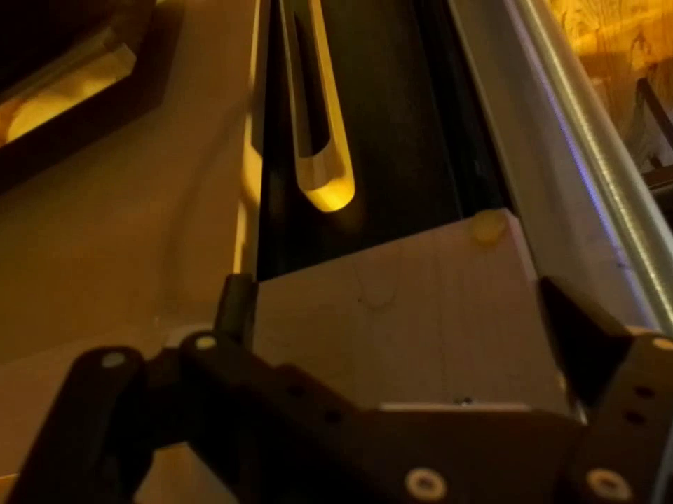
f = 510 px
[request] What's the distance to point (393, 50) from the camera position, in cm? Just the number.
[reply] 32.4
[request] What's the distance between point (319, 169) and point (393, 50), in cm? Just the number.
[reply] 11.1
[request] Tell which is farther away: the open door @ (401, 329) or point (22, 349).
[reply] point (22, 349)
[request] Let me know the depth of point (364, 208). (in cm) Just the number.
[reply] 26.8
